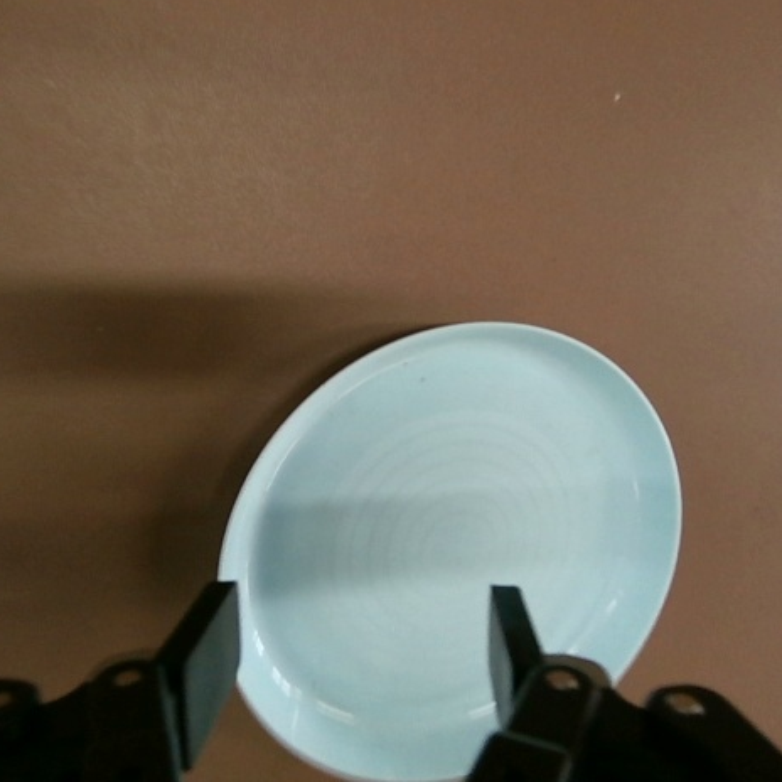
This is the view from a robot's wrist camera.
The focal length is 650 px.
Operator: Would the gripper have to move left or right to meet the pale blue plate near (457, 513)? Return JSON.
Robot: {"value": "right"}
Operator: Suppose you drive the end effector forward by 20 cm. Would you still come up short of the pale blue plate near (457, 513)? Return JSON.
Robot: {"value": false}
